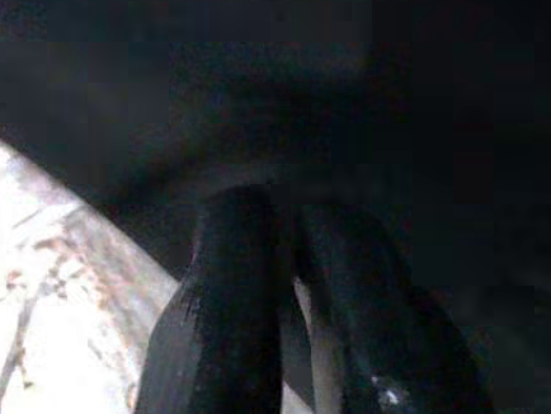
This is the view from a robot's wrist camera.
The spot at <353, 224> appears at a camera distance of 0.08 metres.
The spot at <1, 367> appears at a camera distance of 0.88 metres.
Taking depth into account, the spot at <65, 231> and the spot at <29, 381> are 0.31 metres apart.
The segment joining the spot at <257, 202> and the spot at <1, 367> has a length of 0.96 metres.
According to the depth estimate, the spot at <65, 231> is 1.05 metres from the camera.
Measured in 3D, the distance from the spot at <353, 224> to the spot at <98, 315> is 0.93 metres.
